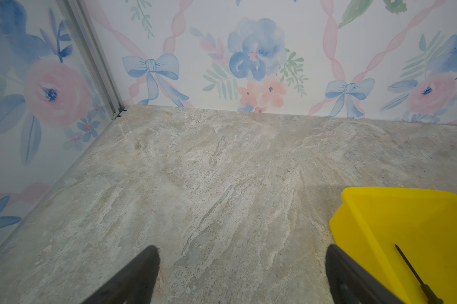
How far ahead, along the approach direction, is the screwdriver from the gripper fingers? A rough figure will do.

Approximately 5 centimeters.

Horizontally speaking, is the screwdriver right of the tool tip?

Yes.

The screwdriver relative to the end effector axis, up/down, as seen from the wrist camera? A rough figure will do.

15 centimeters down.

